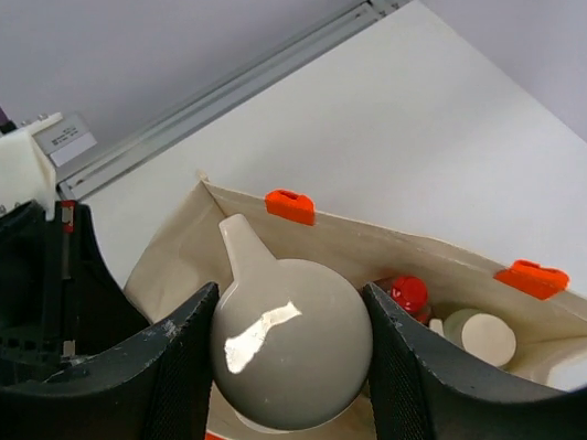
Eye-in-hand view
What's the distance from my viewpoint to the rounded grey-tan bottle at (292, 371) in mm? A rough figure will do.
118 millimeters.

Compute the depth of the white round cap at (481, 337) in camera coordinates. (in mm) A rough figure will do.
376 millimeters.

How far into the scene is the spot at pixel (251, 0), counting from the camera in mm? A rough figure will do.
674 millimeters.

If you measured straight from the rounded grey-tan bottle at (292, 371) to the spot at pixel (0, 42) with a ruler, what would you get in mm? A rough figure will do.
575 millimeters.

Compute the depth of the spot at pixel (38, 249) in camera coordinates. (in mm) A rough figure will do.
260 millimeters.

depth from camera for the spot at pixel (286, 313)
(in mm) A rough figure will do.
121 millimeters.

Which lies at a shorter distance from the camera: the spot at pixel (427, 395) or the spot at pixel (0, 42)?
The spot at pixel (427, 395).

